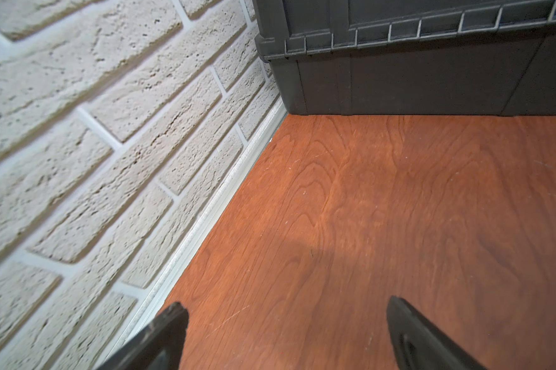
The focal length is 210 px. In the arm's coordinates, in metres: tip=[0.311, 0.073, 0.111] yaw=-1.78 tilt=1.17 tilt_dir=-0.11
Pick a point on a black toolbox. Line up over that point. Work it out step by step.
Black toolbox: pixel (427, 53)
Where the gripper would land: (322, 335)
Offset right in the image ≈ 0.145 m
Offset up in the image ≈ 0.219 m
Image right, in the arm's axes = (cos(yaw), sin(yaw)) = (cos(-1.78), sin(-1.78)) = (-0.208, -0.978)
Image up, in the arm's axes = (-sin(yaw), cos(yaw)) = (0.978, -0.208)
Move = offset right × image right + offset up × image up = 0.145 × (-0.208, -0.978) + 0.219 × (0.978, -0.208) = (0.184, -0.187) m
New position = tip + move = (0.311, 0.073) + (0.184, -0.187) = (0.495, -0.114) m
Distance to move = √(0.184² + (-0.187)²) = 0.262 m
Lined up before the move (within 0.02 m)? 0.262 ≥ 0.02, so no
